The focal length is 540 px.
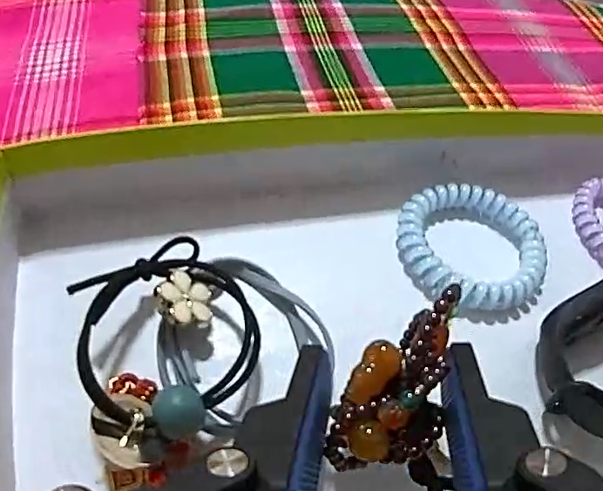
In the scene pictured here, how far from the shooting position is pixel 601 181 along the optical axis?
204 mm

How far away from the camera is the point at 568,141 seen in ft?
0.659

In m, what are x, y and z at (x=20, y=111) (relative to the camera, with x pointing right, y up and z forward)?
(-0.123, 0.055, 0.203)

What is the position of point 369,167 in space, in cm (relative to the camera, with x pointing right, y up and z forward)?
(2.4, 2.7, 18.6)

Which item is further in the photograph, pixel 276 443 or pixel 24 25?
pixel 24 25

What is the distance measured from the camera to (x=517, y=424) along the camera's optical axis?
8.7 cm

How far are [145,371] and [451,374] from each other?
84mm

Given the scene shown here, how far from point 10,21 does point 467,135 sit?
0.779ft

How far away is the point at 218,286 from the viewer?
15.2cm

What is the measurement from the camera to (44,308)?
15.2 centimetres

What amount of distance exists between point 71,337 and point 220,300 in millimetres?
47

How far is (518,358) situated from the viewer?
158 mm

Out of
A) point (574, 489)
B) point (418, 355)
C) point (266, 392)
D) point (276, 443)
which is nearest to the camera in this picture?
point (574, 489)

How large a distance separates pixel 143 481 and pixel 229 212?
93 mm

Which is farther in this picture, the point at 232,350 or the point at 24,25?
the point at 24,25

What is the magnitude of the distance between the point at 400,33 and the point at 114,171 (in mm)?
178

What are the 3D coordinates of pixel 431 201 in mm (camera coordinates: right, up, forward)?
(46, 15, 186)

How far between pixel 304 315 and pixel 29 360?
0.085 metres

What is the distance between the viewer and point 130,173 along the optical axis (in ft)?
0.543

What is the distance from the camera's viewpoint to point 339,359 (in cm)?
15.3

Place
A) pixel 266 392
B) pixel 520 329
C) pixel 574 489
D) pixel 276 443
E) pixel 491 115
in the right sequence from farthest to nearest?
1. pixel 491 115
2. pixel 520 329
3. pixel 266 392
4. pixel 276 443
5. pixel 574 489

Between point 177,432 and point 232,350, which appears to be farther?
point 232,350

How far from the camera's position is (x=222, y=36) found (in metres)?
0.247
